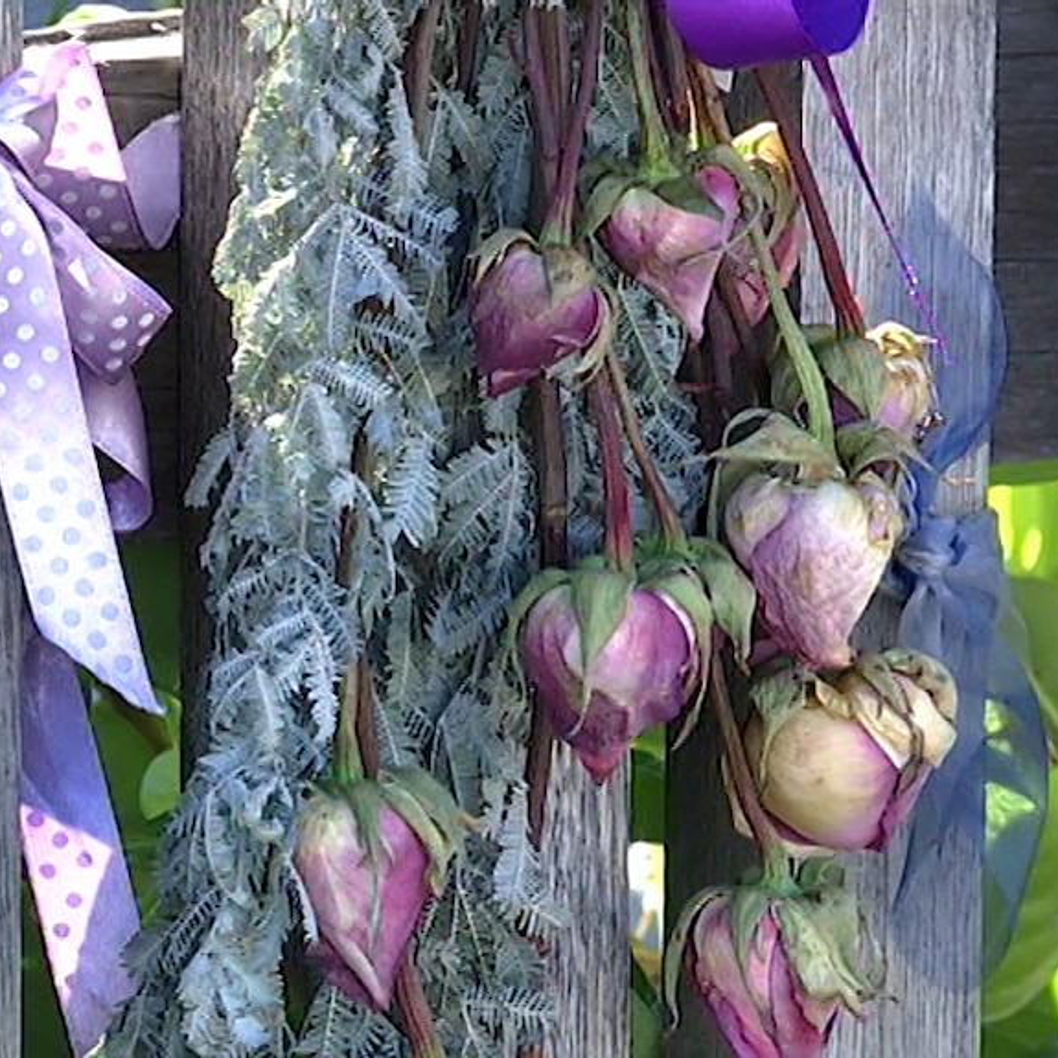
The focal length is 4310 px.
- depth at the flower stem located at (551, 560): 37.6 inches
- point (37, 256) camera depth: 37.7 inches
- the blue mesh ribbon located at (970, 639) distance from lens: 42.7 inches
